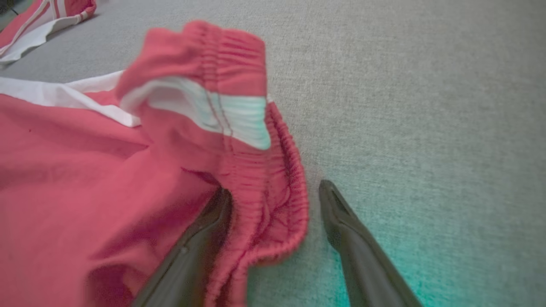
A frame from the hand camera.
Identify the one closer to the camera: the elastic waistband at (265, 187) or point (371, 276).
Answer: Point (371, 276).
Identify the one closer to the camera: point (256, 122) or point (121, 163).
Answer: Point (256, 122).
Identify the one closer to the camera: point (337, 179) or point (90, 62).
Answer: Point (337, 179).
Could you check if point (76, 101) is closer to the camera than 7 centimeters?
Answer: No.
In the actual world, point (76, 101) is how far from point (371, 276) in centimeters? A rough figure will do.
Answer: 18 centimeters.
